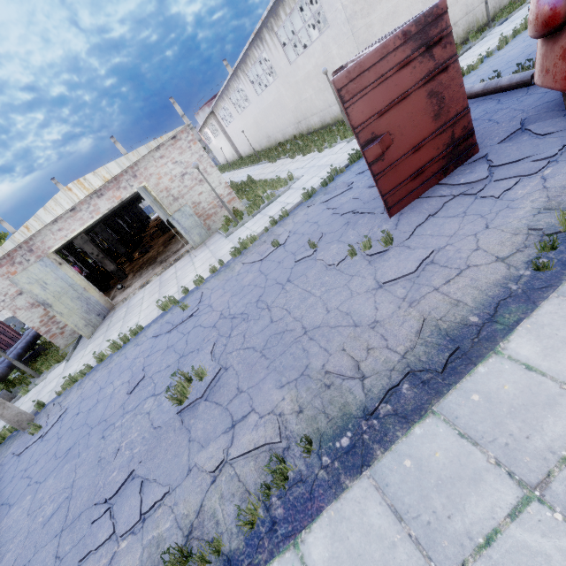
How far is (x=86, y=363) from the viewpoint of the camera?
11.2 m

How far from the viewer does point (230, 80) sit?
3014 cm

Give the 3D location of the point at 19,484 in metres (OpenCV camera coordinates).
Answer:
(-6.46, 4.92, 6.93)

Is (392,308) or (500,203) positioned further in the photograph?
(500,203)

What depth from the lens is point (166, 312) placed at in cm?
1041

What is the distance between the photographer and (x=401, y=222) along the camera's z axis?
620 centimetres

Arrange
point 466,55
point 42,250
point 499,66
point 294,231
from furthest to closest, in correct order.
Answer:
1. point 466,55
2. point 42,250
3. point 499,66
4. point 294,231

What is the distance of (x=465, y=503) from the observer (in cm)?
245

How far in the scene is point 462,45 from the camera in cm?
1636

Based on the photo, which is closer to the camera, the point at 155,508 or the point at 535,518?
the point at 535,518

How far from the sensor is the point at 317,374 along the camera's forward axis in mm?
4410

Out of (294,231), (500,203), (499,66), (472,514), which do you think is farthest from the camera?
(499,66)

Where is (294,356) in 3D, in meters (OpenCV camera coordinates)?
(0.19, 1.30, 4.99)

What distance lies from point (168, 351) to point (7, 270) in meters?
11.6

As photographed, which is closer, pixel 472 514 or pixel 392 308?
pixel 472 514

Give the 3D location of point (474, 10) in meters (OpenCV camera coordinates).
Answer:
(11.44, -16.30, 16.91)

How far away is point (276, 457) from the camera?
3.47 m

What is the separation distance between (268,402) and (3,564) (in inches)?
227

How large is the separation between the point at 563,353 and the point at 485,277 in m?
1.42

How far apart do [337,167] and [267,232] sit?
4.51m

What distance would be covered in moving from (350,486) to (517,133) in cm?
804

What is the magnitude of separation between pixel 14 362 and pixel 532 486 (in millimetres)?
17770

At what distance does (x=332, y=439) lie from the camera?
3510 millimetres
